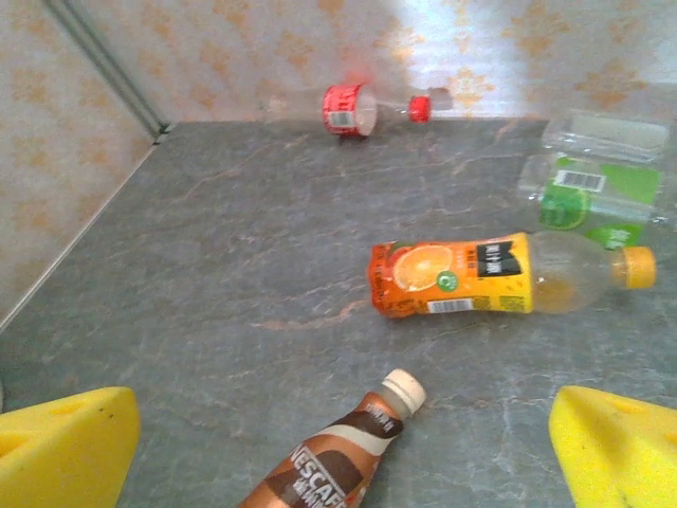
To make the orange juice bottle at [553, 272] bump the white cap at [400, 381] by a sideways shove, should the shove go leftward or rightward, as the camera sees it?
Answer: leftward
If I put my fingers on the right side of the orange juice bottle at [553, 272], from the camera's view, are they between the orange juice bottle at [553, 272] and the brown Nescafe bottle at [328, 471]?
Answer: no
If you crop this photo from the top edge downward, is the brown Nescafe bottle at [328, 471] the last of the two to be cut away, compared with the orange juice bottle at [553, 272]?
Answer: yes
